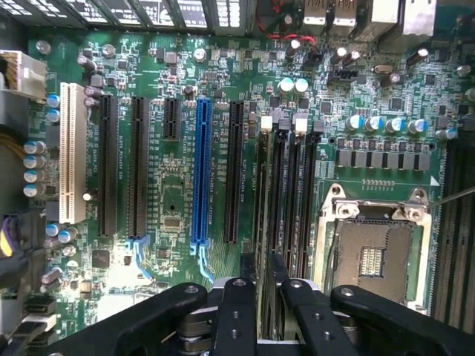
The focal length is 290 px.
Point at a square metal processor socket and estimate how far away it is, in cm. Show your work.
Location: (372, 255)
Edges: (316, 241), (428, 249)
Span in pixels = √((428 − 316)² + (249 − 241)²) = 112 px
Physical span ≈ 7.7 cm
Depth = focal length × physical span / span in pixels = 290 × 7.7 / 112 = 19.9 cm
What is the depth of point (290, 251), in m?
0.192
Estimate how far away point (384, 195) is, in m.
0.192
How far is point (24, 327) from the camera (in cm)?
18.3
